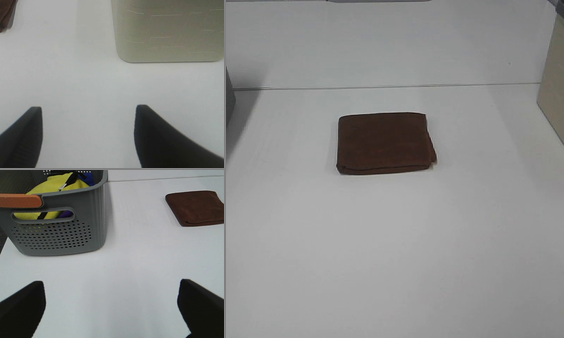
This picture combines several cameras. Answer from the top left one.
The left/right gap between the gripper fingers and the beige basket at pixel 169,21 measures 13.7 centimetres to the right.
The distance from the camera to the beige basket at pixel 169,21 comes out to 36.7 centimetres.
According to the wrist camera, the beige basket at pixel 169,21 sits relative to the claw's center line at 0.4 centimetres up.
